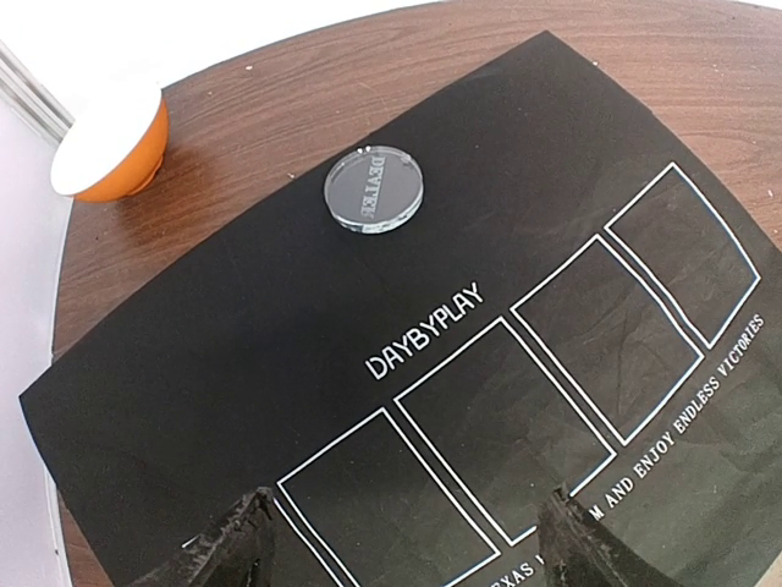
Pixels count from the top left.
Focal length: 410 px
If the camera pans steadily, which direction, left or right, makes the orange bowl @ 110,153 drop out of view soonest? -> right
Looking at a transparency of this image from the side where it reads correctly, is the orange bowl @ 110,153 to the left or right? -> left
